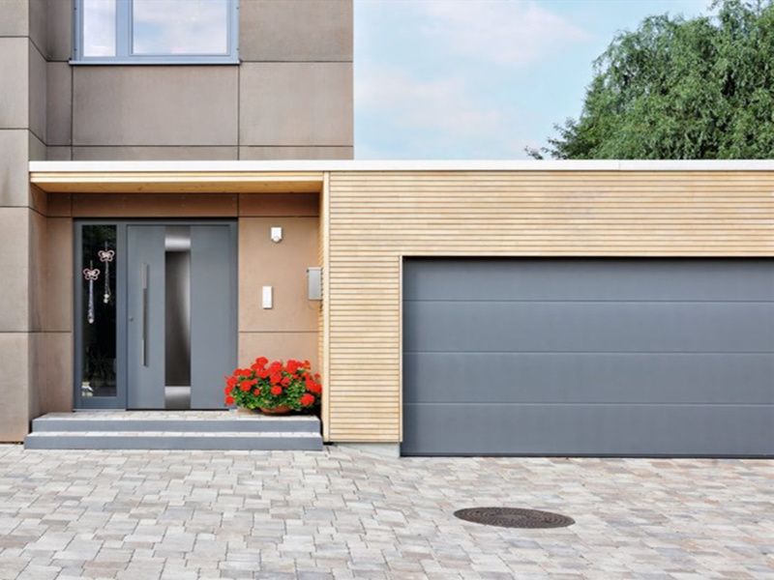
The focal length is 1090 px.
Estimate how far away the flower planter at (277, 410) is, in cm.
1227.3
